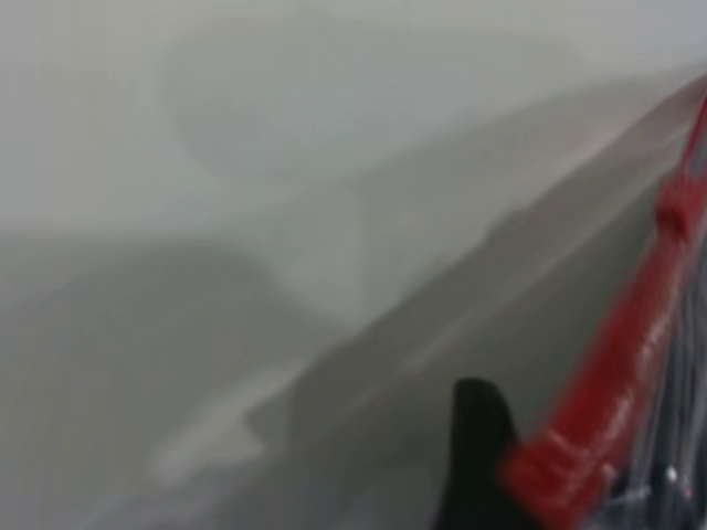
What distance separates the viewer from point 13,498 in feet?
0.366

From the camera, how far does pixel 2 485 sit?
0.364ft
